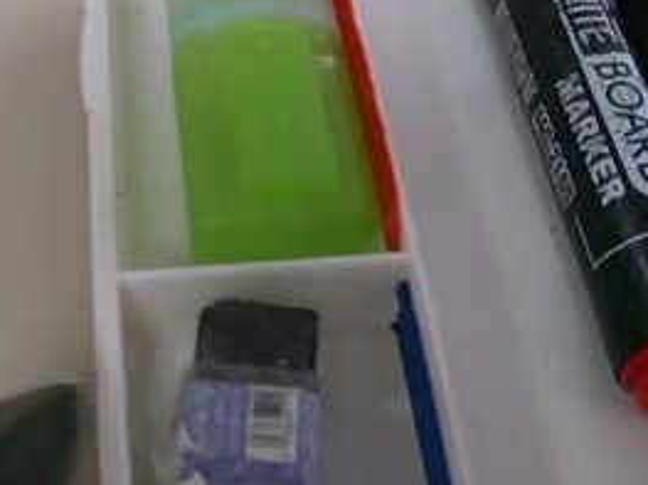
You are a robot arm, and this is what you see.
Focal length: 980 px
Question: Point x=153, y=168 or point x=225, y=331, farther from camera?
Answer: Point x=153, y=168

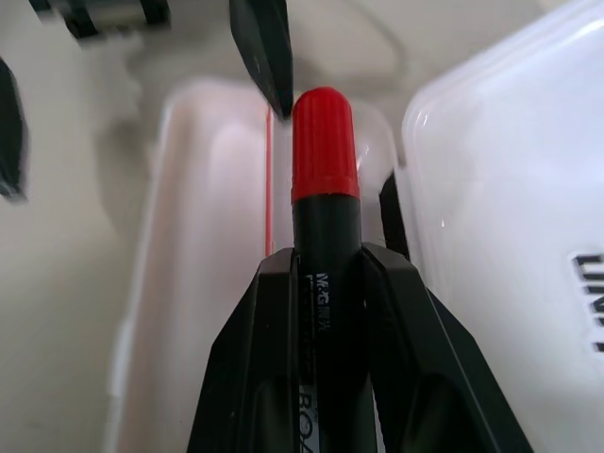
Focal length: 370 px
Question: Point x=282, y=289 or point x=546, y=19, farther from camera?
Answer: Point x=546, y=19

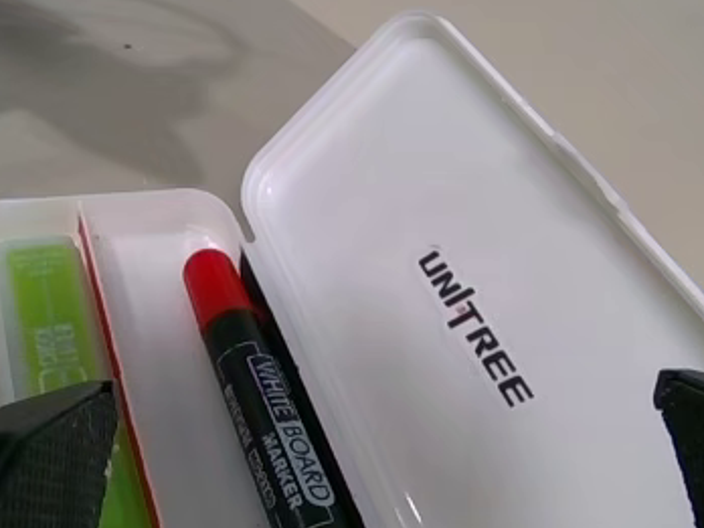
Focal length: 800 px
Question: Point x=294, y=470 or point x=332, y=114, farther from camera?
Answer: Point x=332, y=114

